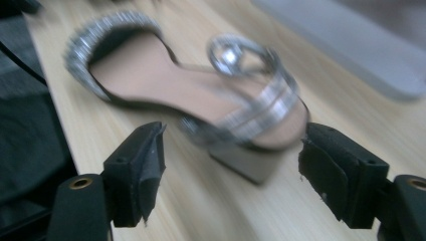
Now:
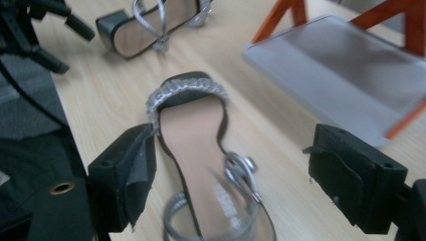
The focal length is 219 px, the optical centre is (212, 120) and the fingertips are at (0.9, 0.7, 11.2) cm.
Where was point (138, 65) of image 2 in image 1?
[127, 8]
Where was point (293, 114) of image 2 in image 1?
[312, 62]
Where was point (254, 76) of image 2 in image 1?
[265, 21]
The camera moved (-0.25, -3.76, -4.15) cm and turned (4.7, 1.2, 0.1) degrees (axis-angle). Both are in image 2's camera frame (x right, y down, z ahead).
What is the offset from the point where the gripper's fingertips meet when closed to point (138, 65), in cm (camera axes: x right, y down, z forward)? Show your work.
Match in image 1: (127, 8)
Lens distortion: small
Corrected for the turn = (127, 8) rotated by (-4.7, -1.2, -0.1) degrees = (125, 29)
Parallax in y = 29 − 65 = -36 px
Pixels from centre = 29 − 120 = -91 px
Depth = (focal length × move down − pixels from centre × move ahead) / parallax = (219 × (-3.76) − (-91) × (-4.15)) / (-36) = (-823.44 − 377.65) / (-36) = -1201.09 / (-36) = 33.4 cm
Right of the camera ≈ -11.4 cm
Down from the camera ≈ -8.3 cm
From the fingertips = (right, down, depth) − fingertips = (-11.4, -8.3, 33.4) − (0.9, 0.7, 11.2) = (-12.3, -9.0, 22.2) cm
Between the fingers? no
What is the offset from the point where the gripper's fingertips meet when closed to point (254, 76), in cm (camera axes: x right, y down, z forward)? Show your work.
Match in image 1: (265, 21)
Lens distortion: small
Corrected for the turn = (265, 21) rotated by (-4.7, -1.2, -0.1) degrees = (258, 42)
Parallax in y = 42 − 76 = -34 px
Pixels from centre = 42 − 120 = -78 px
Depth = (focal length × move down − pixels from centre × move ahead) / parallax = (219 × (-3.76) − (-78) × (-4.15)) / (-34) = (-823.44 − 323.7) / (-34) = -1147.14 / (-34) = 33.7 cm
Right of the camera = (x − centre x) × depth / focal length = (254 − 212) × 33.7 / 219 = 6.5 cm
Down from the camera = (y − centre y) × depth / focal length = (76 − 120) × 33.7 / 219 = -6.8 cm
From the fingertips = (right, down, depth) − fingertips = (6.5, -6.8, 33.7) − (0.9, 0.7, 11.2) = (5.6, -7.5, 22.5) cm
Between the fingers? no
